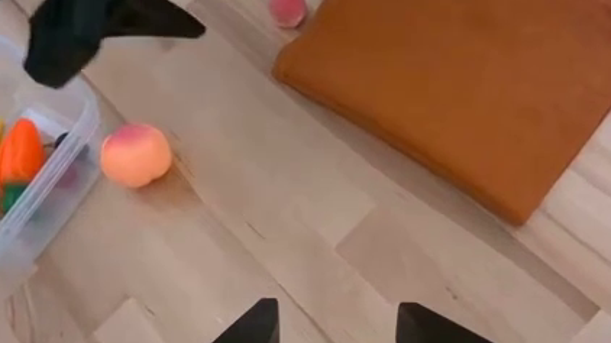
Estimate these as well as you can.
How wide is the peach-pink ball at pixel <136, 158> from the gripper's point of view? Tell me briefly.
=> The width across the peach-pink ball at pixel <136, 158> works out to 5.3 cm.
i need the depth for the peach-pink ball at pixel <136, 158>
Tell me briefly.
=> In this image, the depth of the peach-pink ball at pixel <136, 158> is roughly 35.5 cm.
